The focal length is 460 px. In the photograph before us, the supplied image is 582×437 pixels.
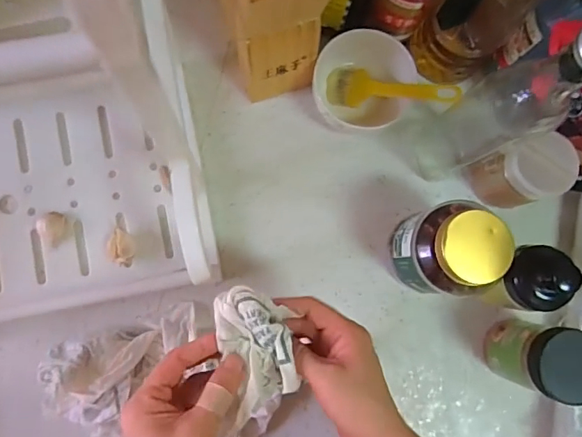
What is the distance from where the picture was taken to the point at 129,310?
47.3 cm

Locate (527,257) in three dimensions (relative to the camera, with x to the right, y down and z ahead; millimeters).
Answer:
(212, 35, 414)

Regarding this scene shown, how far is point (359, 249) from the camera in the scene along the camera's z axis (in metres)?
0.500

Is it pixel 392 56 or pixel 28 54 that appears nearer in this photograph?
pixel 28 54

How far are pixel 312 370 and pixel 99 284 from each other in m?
0.258

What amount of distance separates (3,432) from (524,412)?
20.94 inches

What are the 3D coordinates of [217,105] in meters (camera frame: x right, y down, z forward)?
(-0.081, -0.125, 0.510)

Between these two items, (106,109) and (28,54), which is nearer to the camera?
(28,54)

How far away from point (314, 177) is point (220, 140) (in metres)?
0.110

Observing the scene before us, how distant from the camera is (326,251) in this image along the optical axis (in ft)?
1.634

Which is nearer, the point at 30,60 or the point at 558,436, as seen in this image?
the point at 30,60

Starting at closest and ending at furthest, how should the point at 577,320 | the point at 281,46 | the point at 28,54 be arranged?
the point at 28,54 → the point at 281,46 → the point at 577,320

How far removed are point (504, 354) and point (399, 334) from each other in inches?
4.05

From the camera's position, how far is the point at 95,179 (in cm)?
48.6

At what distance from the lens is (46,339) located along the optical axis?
465mm

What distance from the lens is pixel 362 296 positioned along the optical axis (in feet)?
1.618

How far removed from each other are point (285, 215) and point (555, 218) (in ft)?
0.993

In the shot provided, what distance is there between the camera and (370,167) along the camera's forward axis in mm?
510

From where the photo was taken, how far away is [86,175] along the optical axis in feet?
1.595

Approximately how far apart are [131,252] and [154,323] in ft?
0.251

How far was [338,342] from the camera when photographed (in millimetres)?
345

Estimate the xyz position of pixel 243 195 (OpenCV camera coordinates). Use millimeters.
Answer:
(-52, -25, 501)

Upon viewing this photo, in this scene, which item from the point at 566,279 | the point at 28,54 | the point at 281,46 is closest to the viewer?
the point at 28,54
